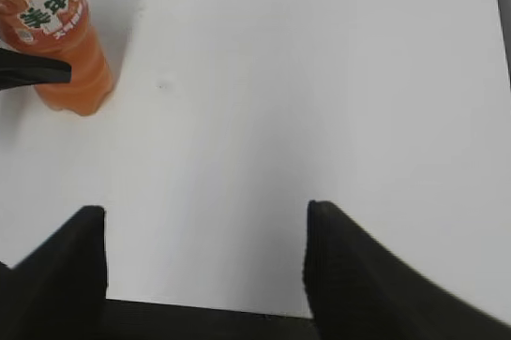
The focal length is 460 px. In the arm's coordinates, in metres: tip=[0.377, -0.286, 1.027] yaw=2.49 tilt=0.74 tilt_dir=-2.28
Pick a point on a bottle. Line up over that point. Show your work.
Bottle: pixel (52, 29)
Going straight down, the gripper lands at: (189, 274)
Error right in the image ≈ -0.090 m
Error up in the image ≈ 0.151 m
Image right, in the arm's axes = (cos(yaw), sin(yaw)) = (cos(2.49), sin(2.49)) = (-0.795, 0.606)
Image up, in the arm's axes = (-sin(yaw), cos(yaw)) = (-0.606, -0.795)
Move = error right × image right + error up × image up = -0.090 × (-0.795, 0.606) + 0.151 × (-0.606, -0.795) = (-0.020, -0.175) m
Target = tip + move = (0.377, -0.286) + (-0.020, -0.175) = (0.357, -0.461) m
Distance to move = √((-0.020)² + (-0.175)²) = 0.176 m
Lined up to begin with (within 0.02 m)? 0.176 ≥ 0.02, so no
